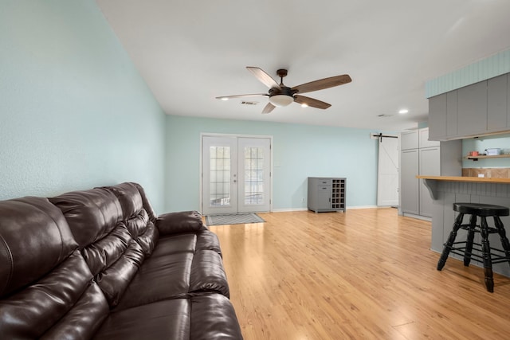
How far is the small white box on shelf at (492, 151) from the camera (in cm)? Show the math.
Endpoints: (484, 151), (501, 151)
Real size ≈ 24.3 cm
Size in pixels = 501 - 484 = 17 px
Focal length ≈ 220 px
Distance = focal length · real size / size in pixels = 220 · 24.3 / 17 = 314.5 cm
